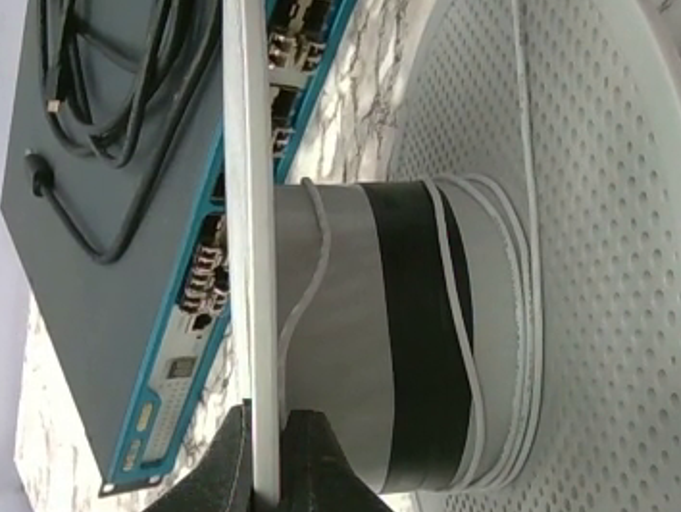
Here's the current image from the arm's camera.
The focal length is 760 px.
**Question:** Could you work out the distance between the spool @ (374,345) and the point at (585,258)?
**Answer:** 46 millimetres

**Question:** Could you work out the distance between the point at (535,422) and the point at (189,310)?
**Answer:** 253 millimetres

**Question:** Could you work out the distance between the point at (420,116) and the point at (37,324)?
**Answer:** 584 millimetres

**Question:** Could you work out the distance between the point at (299,322) and the point at (81,176)?
**Answer:** 347 millimetres

**Question:** Let me know the depth of the spool @ (374,345).
**Answer:** 159 millimetres

**Question:** Is the point at (535,422) nearer the camera than the point at (189,310), or is it the reverse?
**Answer:** the point at (535,422)

**Question:** Which sits further from the lens, the point at (420,116) or the point at (37,324)?
**Answer:** the point at (37,324)

**Question:** Say the depth of the point at (81,176).
**Answer:** 462 millimetres

